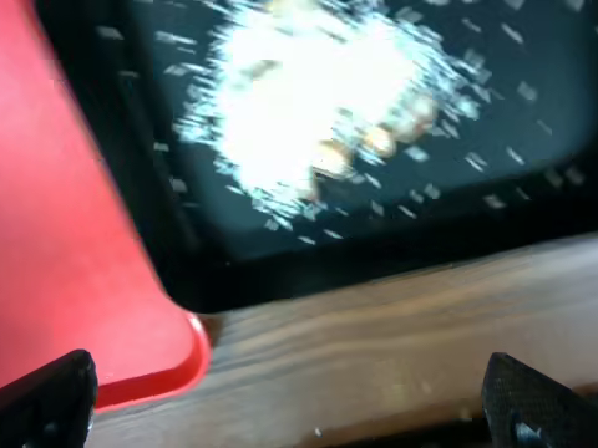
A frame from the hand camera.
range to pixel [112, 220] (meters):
0.247
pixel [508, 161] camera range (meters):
0.222
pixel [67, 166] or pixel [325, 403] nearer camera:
pixel [67, 166]
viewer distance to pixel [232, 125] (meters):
0.218
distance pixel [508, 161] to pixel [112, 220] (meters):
0.233
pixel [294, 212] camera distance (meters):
0.240
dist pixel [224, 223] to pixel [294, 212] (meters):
0.043
